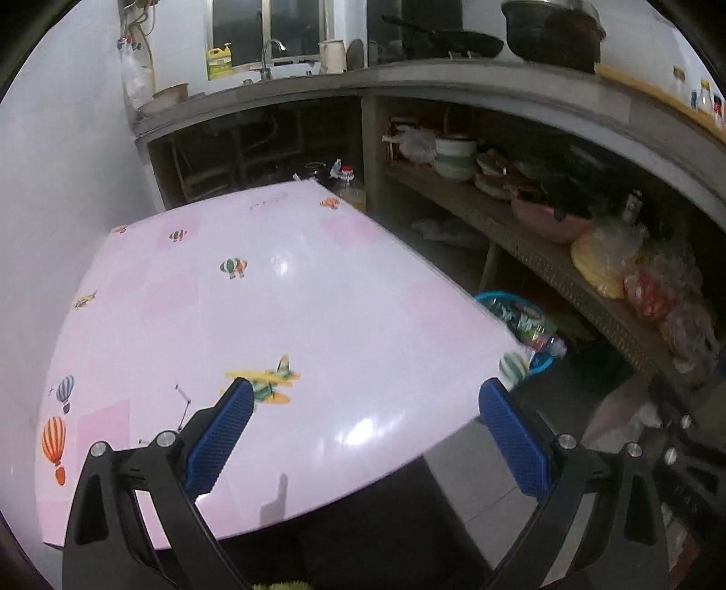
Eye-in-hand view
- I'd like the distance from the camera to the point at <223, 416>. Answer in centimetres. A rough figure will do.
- 8 cm.
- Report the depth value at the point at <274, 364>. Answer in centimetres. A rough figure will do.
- 23 cm.
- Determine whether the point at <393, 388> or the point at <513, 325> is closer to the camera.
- The point at <393, 388>.
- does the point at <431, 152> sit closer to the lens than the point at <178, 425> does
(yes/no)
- No.
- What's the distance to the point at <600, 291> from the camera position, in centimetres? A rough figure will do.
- 45 cm.
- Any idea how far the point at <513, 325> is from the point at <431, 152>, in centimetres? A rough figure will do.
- 72 cm.
